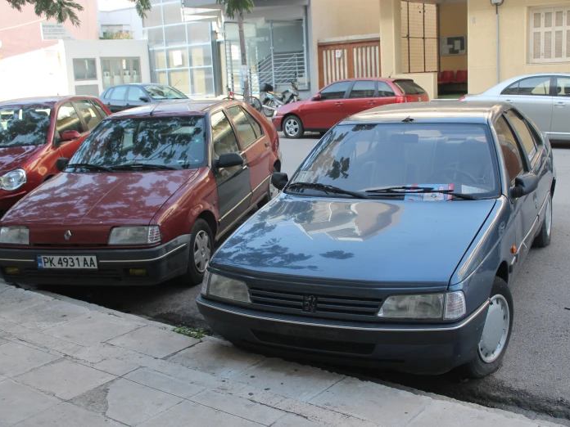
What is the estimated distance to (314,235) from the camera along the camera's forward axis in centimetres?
435

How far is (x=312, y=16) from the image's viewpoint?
980 inches

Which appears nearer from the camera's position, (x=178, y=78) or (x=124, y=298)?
(x=124, y=298)

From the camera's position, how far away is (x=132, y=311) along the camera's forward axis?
5.90 metres

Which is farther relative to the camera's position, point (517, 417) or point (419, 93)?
point (419, 93)

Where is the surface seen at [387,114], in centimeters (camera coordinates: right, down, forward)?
(86, -83, 569)

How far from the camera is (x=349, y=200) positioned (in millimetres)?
4866

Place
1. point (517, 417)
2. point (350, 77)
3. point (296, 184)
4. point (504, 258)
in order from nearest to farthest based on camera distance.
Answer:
point (517, 417)
point (504, 258)
point (296, 184)
point (350, 77)

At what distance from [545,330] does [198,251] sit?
3027 mm

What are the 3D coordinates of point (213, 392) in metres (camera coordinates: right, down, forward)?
(-0.41, 1.02, 3.89)

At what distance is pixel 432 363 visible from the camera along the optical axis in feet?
12.2

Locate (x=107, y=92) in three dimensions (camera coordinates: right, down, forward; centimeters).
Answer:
(-569, -390, 2189)

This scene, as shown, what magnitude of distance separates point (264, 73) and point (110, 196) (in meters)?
21.8

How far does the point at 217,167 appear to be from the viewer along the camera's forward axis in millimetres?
6656

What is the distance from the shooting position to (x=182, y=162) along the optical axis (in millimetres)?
6633

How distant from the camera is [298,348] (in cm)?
397

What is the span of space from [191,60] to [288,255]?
27.7 m

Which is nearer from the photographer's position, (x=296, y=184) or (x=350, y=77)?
(x=296, y=184)

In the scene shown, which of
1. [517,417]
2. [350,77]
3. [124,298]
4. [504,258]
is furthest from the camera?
[350,77]

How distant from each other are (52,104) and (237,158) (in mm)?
3910

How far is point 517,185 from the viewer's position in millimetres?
4821

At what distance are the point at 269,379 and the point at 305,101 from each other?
44.6 ft

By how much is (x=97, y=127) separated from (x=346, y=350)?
465cm
